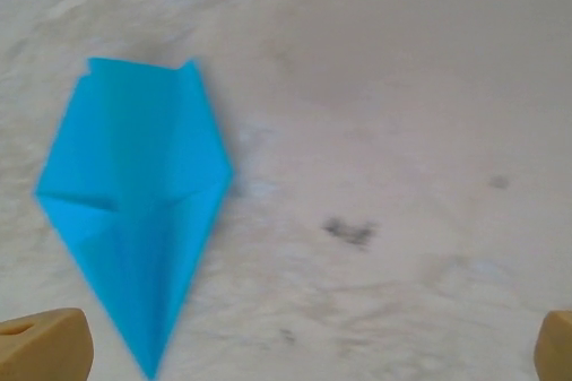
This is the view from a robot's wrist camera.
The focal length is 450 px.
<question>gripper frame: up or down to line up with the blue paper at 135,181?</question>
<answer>Down.</answer>
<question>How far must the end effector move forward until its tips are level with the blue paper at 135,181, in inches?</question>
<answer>Approx. 7.0 in.</answer>
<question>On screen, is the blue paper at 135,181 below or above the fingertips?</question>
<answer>Above.</answer>
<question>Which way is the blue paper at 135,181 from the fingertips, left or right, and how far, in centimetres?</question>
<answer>11.3 cm to the left.</answer>
